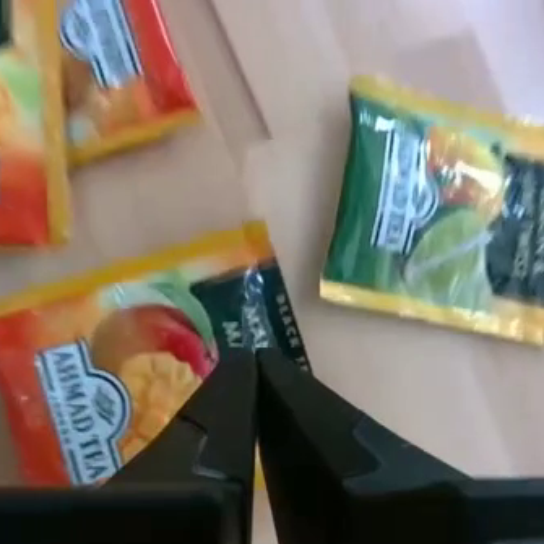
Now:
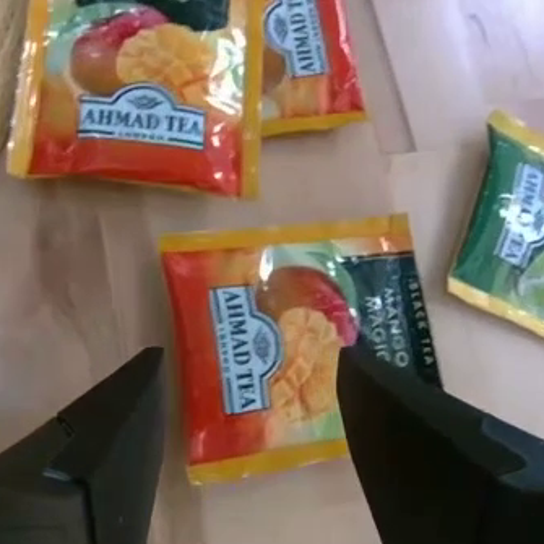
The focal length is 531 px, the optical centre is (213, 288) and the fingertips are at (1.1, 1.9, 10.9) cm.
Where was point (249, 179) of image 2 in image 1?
[58, 222]
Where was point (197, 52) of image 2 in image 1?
out of view
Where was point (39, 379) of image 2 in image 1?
out of view
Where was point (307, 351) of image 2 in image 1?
[159, 399]
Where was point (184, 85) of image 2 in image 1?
out of view
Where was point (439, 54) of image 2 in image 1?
[285, 18]
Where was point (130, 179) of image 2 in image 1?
out of view
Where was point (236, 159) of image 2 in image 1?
[41, 203]
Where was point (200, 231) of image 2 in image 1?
[18, 289]
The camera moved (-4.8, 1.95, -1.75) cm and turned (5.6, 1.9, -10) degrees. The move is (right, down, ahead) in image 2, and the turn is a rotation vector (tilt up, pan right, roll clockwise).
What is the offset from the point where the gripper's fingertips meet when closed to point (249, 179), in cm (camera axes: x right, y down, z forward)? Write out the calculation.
In image 1: (58, 222)
Lens distortion: small
Without the rotation = (58, 222) rotated by (-5.6, -1.9, 10) degrees = (50, 246)
Shift in x = 50 - 249 = -199 px
Pixels from centre = 50 - 213 = -163 px
Depth = (focal length * move right - pixels from centre * move ahead) / shift = (531 * (-4.8) - (-163) * (-1.75)) / (-199) = (-2548.8 - 285.25) / (-199) = -2834.05 / (-199) = 14.2 cm
Right of the camera = (x - centre x) * depth / focal length = (249 - 213) * 14.2 / 531 = 1.0 cm
Down from the camera = (y - centre y) * depth / focal length = (179 - 288) * 14.2 / 531 = -2.9 cm
From the fingertips = (right, down, depth) - fingertips = (1.0, -2.9, 14.2) - (1.1, 1.9, 10.9) = (-0.1, -4.8, 3.3) cm
Is that point where the fingertips would close? no
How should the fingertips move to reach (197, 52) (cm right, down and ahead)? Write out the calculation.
In image 1: out of view, so can't triangulate
Estimated depth: about 14.6 cm
Right of the camera = (x - centre x) * depth / focal length = (197 - 213) * 14.6 / 531 = -0.4 cm
Down from the camera = (y - centre y) * depth / focal length = (52 - 288) * 14.6 / 531 = -6.5 cm
From the fingertips = (right, down, depth) - fingertips = (-0.4, -6.5, 14.6) - (1.1, 1.9, 10.9) = (-1.5, -8.4, 3.7) cm
Is that point where the fingertips would close? no
